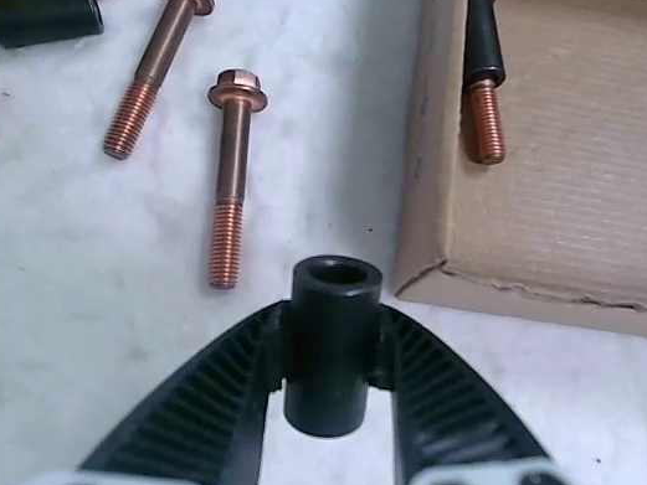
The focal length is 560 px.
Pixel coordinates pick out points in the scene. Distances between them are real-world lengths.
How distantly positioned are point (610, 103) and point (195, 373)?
0.20 metres

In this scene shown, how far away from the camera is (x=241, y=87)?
7.53 inches

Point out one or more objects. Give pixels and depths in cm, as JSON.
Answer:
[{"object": "black sleeve", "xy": [334, 297], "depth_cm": 11.4}, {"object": "cardboard box", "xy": [432, 123], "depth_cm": 16.9}]

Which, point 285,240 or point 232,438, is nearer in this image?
point 232,438

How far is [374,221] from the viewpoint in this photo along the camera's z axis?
7.79 inches

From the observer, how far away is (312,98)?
210mm

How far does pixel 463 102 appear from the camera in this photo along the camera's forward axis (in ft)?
0.68

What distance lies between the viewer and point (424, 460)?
0.271 feet

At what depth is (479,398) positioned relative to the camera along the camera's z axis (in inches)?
3.77

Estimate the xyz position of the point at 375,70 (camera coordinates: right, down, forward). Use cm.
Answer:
(2.0, -6.7, 21.5)

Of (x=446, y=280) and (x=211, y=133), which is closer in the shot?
(x=446, y=280)

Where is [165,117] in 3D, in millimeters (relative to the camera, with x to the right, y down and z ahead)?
(-56, -45, 203)

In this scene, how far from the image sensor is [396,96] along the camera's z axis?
0.21 meters

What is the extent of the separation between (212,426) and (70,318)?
4.31 inches

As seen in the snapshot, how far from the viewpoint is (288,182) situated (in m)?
0.20

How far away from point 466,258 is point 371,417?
0.06 m

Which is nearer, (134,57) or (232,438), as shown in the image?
(232,438)
